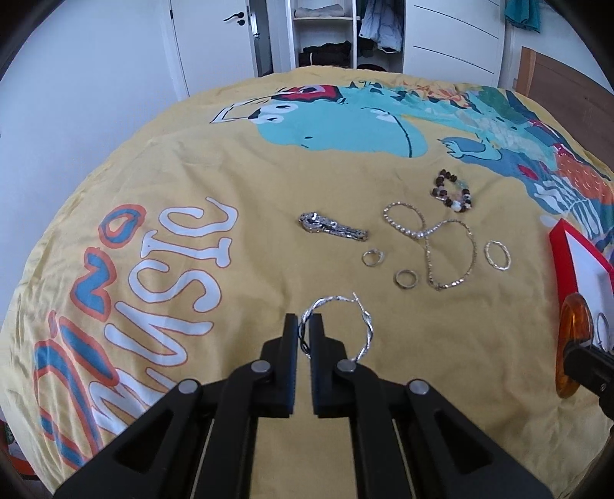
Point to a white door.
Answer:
(218, 38)

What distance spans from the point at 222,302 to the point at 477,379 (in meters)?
0.227

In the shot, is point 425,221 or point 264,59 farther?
point 264,59

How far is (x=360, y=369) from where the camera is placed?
0.251 ft

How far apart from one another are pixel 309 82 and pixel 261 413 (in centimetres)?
86.7

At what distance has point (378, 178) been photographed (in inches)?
11.05

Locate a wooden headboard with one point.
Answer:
[564, 80]

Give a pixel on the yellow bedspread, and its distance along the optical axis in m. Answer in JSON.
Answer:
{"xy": [230, 307], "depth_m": 0.188}

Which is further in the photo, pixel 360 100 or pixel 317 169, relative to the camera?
pixel 360 100

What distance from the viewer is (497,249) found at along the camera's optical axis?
0.209 metres

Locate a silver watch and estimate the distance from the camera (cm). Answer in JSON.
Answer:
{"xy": [334, 227], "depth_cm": 24.0}

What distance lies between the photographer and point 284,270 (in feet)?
0.692

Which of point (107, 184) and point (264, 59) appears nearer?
point (107, 184)

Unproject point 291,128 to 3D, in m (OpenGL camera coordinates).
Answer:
(-0.022, 0.244, -0.392)

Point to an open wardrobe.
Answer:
[326,34]

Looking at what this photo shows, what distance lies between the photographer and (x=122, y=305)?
0.598 ft

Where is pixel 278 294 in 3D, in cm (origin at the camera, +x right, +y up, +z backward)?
(-2.1, -3.0, -19.6)

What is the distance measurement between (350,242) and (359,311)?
0.072 m

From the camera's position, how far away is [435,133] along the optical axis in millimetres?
379

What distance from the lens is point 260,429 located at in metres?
0.127

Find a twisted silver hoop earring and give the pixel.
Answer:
(365, 329)

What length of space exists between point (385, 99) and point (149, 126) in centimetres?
76.3

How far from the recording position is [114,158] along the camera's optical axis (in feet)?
1.540
